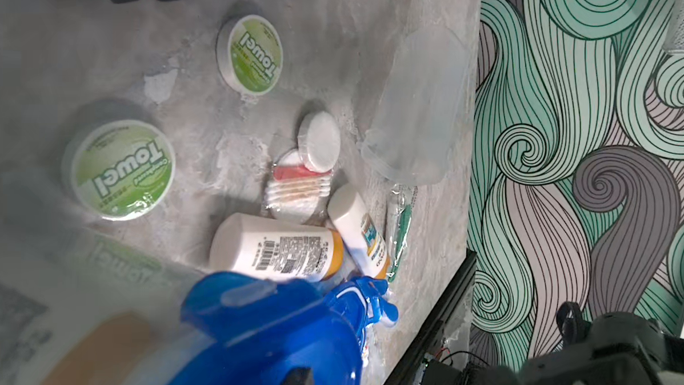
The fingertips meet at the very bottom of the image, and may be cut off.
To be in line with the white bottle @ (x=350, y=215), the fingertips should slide 0.041 metres left.
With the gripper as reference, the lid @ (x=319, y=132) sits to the left.
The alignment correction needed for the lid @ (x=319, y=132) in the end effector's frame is 0.061 metres left and 0.029 metres down.
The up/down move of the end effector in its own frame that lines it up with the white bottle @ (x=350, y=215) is 0.105 metres down.
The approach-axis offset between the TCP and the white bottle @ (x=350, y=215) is 0.221 metres.
